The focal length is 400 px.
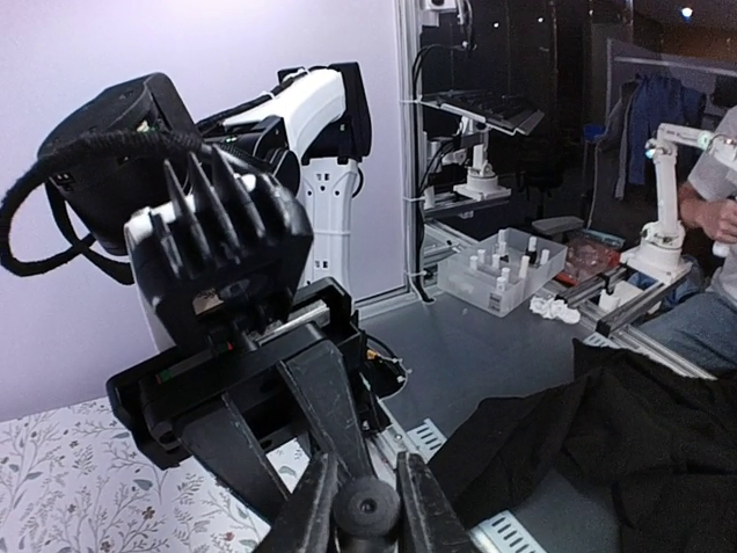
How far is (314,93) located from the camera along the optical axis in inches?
13.37

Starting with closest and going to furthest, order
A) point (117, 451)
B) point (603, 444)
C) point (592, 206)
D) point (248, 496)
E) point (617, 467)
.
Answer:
1. point (248, 496)
2. point (617, 467)
3. point (603, 444)
4. point (117, 451)
5. point (592, 206)

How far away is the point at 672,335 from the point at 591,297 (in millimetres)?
200

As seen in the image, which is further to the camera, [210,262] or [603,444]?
[603,444]

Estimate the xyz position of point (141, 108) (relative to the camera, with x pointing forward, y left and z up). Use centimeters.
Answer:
(12.9, 9.0, 6.6)

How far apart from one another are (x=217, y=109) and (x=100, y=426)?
0.53 meters

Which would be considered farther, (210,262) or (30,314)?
(30,314)

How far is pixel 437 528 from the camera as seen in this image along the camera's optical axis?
6.2cm

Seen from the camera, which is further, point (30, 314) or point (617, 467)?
point (30, 314)

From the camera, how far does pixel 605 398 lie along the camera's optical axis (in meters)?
0.38

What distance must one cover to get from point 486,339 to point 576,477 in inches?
11.97

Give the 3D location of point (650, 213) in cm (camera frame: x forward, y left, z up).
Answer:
(116.5, -101.9, 22.1)

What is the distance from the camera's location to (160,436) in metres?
0.11

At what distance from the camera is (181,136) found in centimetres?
8.8

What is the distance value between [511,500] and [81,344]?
69.6 cm

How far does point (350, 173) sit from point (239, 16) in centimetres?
32.1

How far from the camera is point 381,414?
523 millimetres

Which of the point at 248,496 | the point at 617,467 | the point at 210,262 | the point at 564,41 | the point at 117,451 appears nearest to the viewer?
the point at 210,262

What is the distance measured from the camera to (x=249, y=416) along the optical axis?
13.0 centimetres

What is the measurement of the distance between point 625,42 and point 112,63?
167.88 inches

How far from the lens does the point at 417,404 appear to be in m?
0.54

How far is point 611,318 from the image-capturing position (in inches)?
25.26

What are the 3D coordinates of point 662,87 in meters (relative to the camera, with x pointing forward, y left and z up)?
(1.018, -1.043, 0.663)
